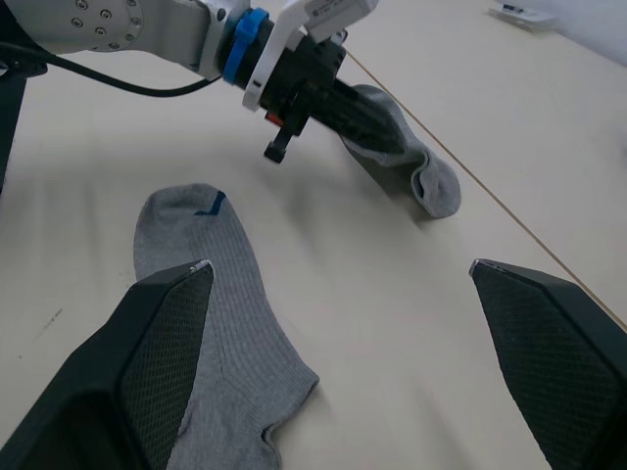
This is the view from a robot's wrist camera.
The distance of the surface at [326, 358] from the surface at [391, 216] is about 14.3 cm.
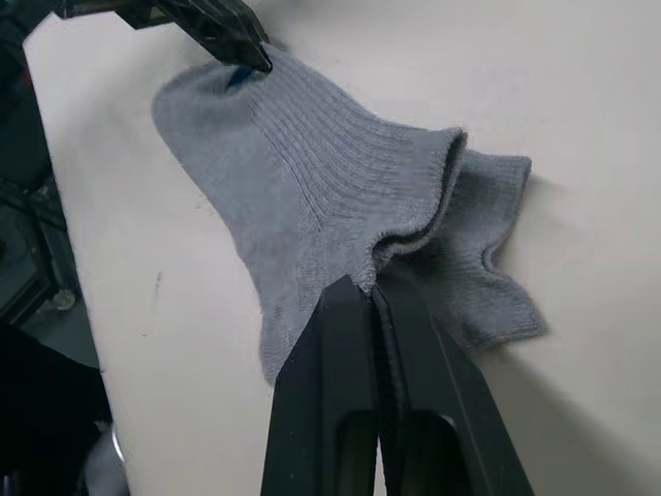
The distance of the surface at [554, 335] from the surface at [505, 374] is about 1.8 cm.
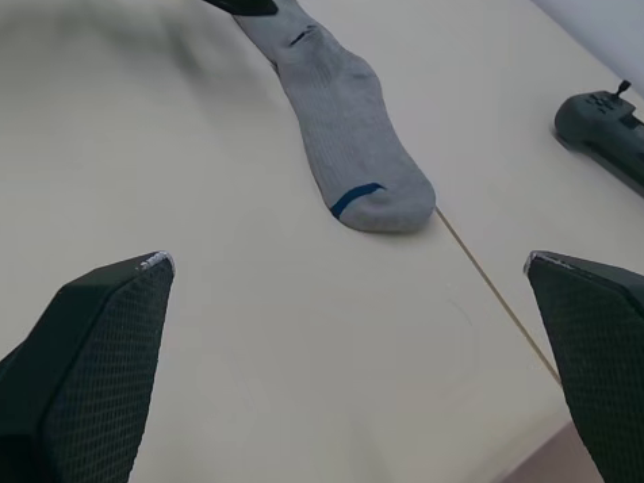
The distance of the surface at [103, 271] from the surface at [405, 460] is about 21.3 cm.
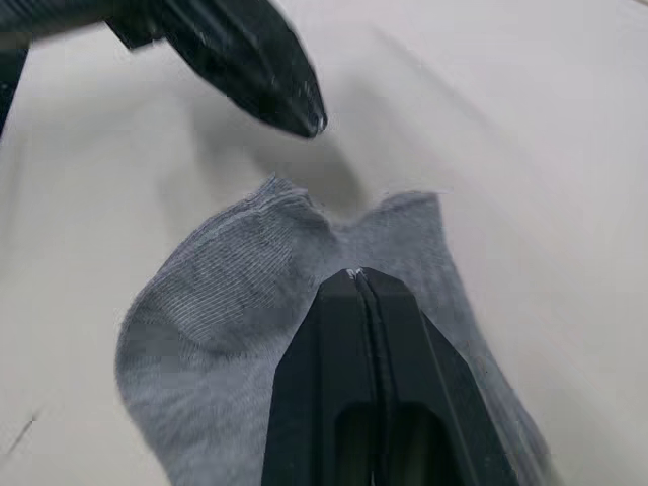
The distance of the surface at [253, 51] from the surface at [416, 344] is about 9.5 cm.
